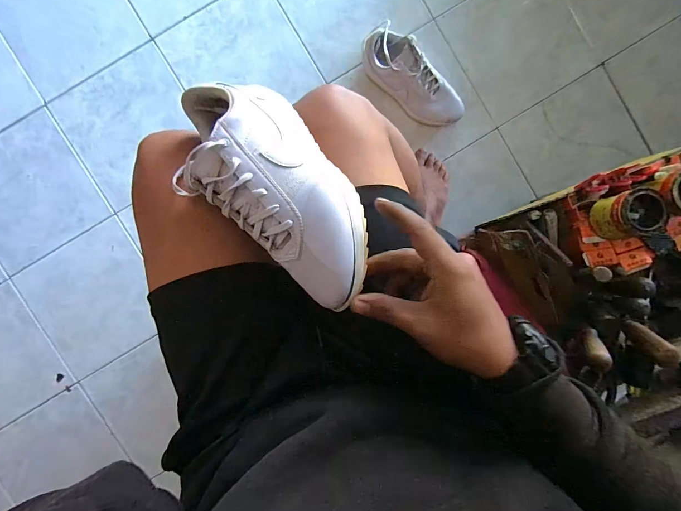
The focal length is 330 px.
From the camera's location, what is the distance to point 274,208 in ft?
0.97

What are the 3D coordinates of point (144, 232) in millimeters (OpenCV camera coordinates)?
(-208, -25, 362)

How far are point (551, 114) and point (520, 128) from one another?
0.07m

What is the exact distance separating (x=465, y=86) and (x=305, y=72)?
1.279 feet

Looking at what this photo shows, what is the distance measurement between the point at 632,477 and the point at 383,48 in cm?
76.9

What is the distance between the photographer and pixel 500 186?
76.7 cm

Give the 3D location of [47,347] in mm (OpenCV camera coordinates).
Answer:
(-705, 220, 836)

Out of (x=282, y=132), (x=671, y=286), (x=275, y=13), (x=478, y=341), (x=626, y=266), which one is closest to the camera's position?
(x=478, y=341)

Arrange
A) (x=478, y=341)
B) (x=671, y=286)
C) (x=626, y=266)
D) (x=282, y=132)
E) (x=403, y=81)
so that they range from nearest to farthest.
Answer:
(x=478, y=341), (x=282, y=132), (x=626, y=266), (x=671, y=286), (x=403, y=81)

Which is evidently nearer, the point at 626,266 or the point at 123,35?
the point at 626,266

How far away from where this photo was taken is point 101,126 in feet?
2.67

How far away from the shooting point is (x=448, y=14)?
771 mm

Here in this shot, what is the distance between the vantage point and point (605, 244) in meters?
0.43

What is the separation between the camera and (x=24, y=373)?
856 mm

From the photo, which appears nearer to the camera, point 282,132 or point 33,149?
point 282,132

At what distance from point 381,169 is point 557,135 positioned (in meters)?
0.67

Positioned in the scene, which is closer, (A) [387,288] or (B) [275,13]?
(A) [387,288]

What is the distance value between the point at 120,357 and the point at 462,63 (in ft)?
3.62

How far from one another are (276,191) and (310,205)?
3.2cm

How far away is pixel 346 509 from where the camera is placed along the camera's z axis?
0.712ft

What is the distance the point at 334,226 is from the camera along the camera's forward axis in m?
0.29

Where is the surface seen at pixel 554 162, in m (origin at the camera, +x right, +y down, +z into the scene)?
(0.522, -0.228, 0.769)

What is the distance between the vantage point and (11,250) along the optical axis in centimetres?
83.8
